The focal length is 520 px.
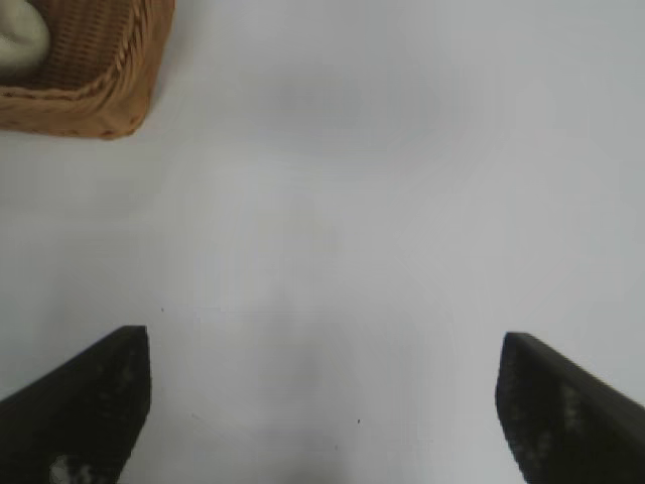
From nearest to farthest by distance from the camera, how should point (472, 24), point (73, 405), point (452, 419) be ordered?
point (73, 405), point (452, 419), point (472, 24)

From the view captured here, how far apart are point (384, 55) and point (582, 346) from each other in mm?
252

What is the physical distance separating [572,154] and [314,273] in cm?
20.0

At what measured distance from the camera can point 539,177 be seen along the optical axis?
0.361 metres

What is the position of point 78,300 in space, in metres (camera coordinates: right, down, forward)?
(-0.164, 0.047, 0.345)

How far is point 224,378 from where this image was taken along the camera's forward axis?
0.317m

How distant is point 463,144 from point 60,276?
0.294m

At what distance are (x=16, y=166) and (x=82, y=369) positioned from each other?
1.193 feet

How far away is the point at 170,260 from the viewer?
352mm

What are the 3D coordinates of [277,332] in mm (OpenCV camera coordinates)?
(-31, 65, 327)

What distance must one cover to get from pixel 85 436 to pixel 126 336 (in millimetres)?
23

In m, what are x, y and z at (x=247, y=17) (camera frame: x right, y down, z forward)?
(-0.066, -0.178, 0.434)

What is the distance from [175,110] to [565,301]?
31.1 centimetres

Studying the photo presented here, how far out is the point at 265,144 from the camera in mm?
386

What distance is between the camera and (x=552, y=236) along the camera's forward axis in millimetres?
343

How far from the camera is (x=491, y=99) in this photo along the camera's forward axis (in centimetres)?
38.8

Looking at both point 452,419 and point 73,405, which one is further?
point 452,419

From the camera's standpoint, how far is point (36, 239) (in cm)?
36.7

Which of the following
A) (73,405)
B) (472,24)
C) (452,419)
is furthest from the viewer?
(472,24)

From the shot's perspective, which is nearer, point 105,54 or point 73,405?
point 73,405

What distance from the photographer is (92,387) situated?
92 millimetres

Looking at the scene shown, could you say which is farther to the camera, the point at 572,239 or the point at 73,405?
the point at 572,239

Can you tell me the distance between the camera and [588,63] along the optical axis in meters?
0.396
